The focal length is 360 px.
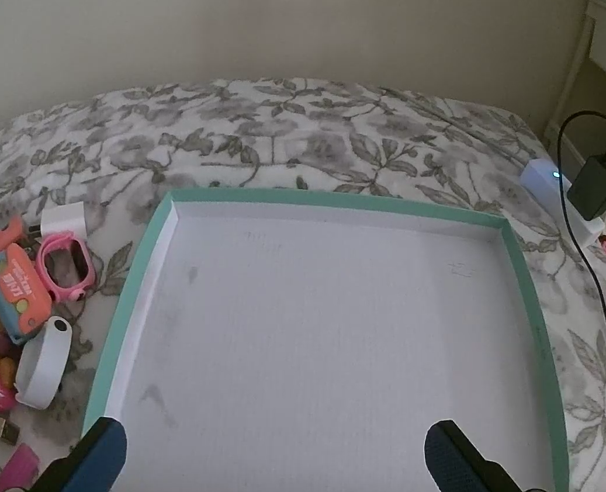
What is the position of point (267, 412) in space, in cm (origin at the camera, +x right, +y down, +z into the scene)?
(-2.0, 9.8, 19.6)

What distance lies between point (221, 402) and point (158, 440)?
4.6 centimetres

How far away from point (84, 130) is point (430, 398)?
20.39 inches

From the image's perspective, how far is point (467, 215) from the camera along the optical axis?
11.21 inches

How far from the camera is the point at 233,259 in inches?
10.68

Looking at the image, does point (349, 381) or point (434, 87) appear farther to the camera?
point (434, 87)

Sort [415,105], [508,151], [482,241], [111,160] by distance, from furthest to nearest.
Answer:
[415,105], [508,151], [111,160], [482,241]

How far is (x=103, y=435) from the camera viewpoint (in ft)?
0.251

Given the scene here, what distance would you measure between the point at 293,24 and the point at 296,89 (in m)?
0.122

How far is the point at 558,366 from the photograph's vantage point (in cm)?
22.4

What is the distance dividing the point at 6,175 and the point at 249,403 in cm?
46.6

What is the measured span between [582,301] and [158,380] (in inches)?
14.64

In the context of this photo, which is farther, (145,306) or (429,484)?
(145,306)

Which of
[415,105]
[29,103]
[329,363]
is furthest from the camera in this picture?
[29,103]

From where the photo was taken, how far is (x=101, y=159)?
0.360m

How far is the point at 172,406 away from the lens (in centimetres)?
19.4

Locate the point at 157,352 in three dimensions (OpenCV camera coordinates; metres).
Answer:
(-0.097, 0.068, 0.218)

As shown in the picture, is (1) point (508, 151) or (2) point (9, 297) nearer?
(2) point (9, 297)

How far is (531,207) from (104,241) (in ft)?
1.434

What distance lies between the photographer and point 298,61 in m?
0.526

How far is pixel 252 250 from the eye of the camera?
27.7cm

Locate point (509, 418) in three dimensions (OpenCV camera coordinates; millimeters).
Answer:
(144, 108, 195)

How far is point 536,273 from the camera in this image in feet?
0.934
